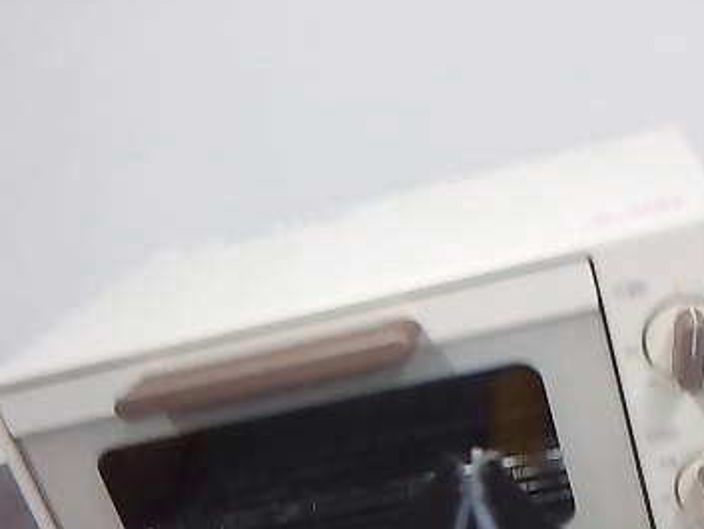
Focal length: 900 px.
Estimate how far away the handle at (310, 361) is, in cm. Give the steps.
Real span: about 13.6 cm
Endpoints: (116, 404), (418, 338)
Apparent span = sqrt((418 - 116)^2 + (404 - 338)^2) = 309 px
Distance from the camera = focal length * real span / apparent span = 900 * 13.6 / 309 = 39.6 cm
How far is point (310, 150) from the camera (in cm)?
80.0
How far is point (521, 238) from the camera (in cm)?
41.6
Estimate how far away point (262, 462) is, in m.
0.44
